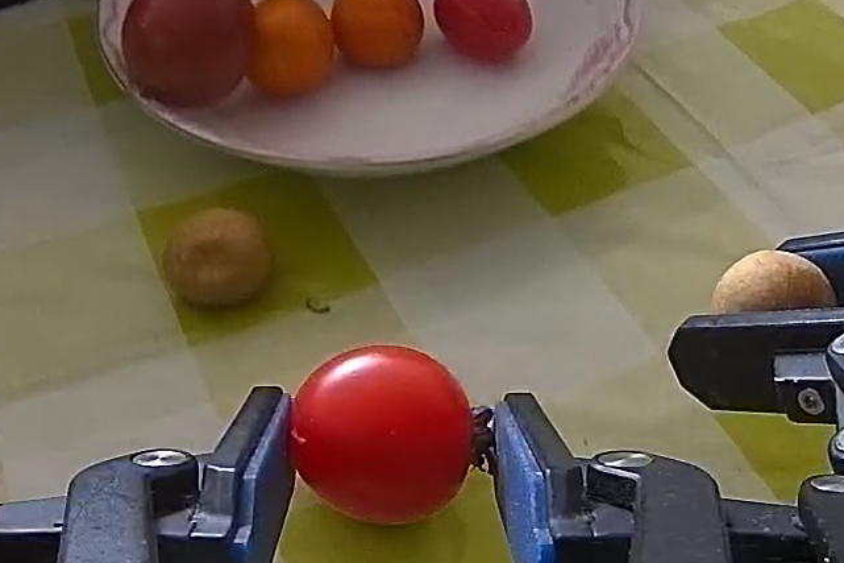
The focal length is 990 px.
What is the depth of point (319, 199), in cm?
30.0
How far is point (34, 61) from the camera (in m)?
0.347
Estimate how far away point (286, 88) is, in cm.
31.1
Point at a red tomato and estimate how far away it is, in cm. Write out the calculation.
Pixel: (382, 451)
Endpoints: (383, 346), (383, 525)
Size in pixels = 525 - 346 = 179 px
Real size ≈ 2.7 cm
Depth = focal length × real size / size in pixels = 990 × 2.7 / 179 = 14.9 cm
